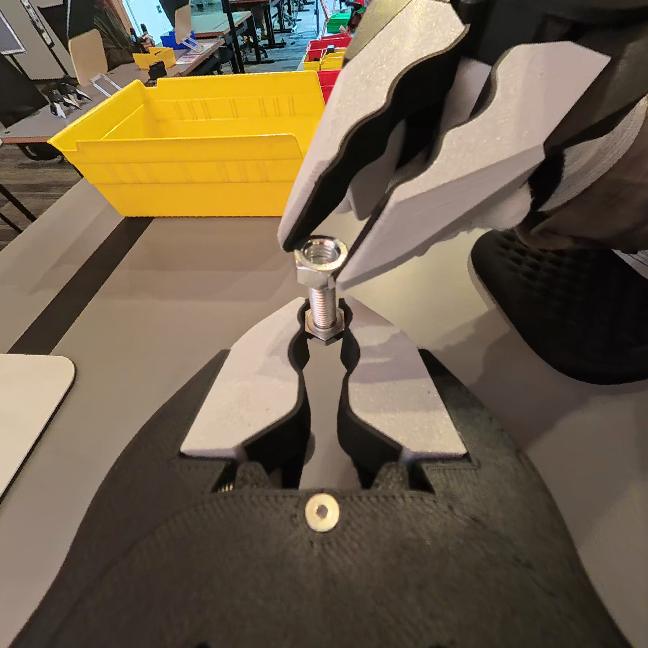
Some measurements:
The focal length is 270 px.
Input: Judging from the image, how far is the bolt seen at (322,312) from the grey table seen at (147,298)? In inches, please.
Output: The distance is about 11.1 in.
Input: So how far away from us is pixel (476,508) in this picture? In inches, please.
Output: 2.1 in from the camera.
Input: How far away does the grey table seen at (147,298) sit from the point where this was shot? In inches, please.
Output: The grey table seen at (147,298) sits about 11.9 in away.
Input: Estimate the distance between the camera and pixel (306,379). In inches, please.
Output: Estimated at 9.3 in.
Input: How far away does pixel (199,251) sit from the point where this was shot? In inches, please.
Output: Approximately 13.4 in.
Input: Give me the depth of the bolt seen at (322,312). In inches, please.
Output: About 4.0 in.
